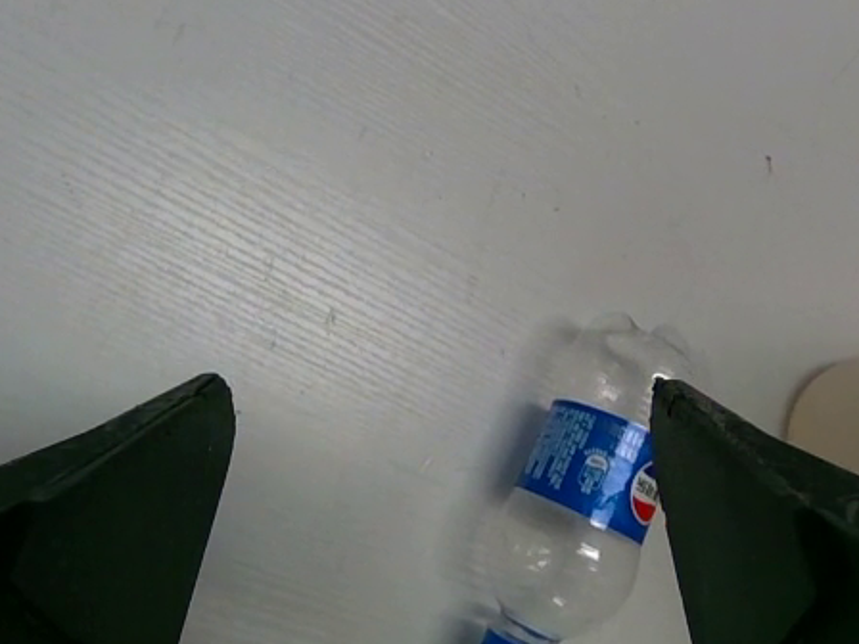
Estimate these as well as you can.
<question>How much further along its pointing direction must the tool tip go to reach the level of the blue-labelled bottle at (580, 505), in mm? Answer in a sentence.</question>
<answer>To be level with the blue-labelled bottle at (580, 505), the gripper must still advance 45 mm.</answer>
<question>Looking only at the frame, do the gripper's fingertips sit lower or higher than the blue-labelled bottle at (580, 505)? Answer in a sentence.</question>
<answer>The gripper's fingertips are higher in the frame.</answer>
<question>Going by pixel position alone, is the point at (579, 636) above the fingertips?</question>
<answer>No.</answer>
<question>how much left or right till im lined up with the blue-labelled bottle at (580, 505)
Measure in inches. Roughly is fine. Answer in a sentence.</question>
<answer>Seen from the wrist camera, the blue-labelled bottle at (580, 505) is offset from the fingertips by 2 in right.</answer>
